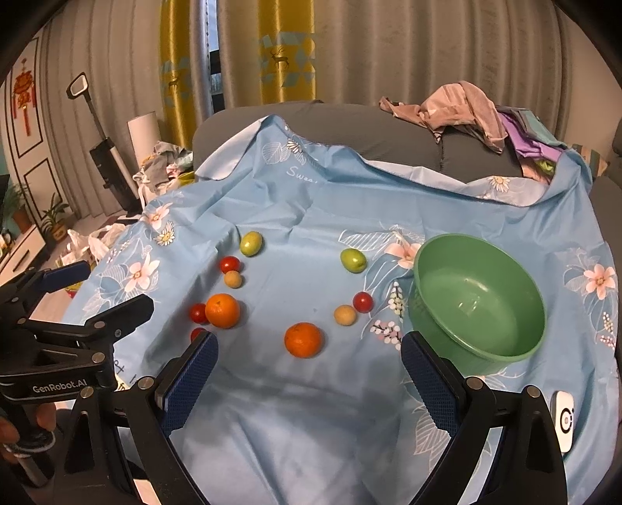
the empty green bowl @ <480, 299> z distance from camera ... 30.3 centimetres.
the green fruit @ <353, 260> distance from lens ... 35.5 centimetres.
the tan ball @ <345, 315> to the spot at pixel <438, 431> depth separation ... 10.9 centimetres.
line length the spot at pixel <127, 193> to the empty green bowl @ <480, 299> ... 166.5 centimetres.
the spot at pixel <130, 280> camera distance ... 35.5 centimetres.
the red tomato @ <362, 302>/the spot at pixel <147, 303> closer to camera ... The spot at pixel <147, 303>.
